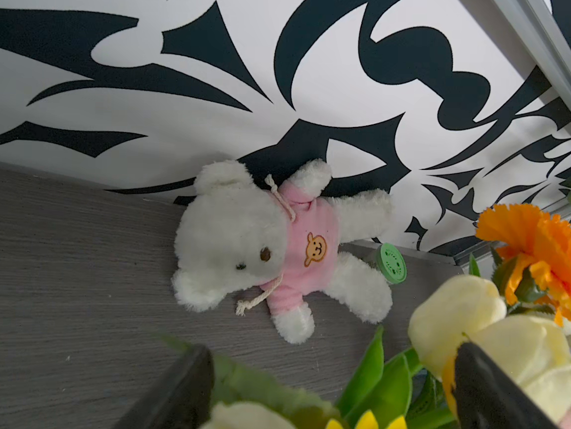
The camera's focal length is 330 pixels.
> How far off is the teddy bear located at (253, 236) from the hand's fingertips?
Approximately 0.262 meters.
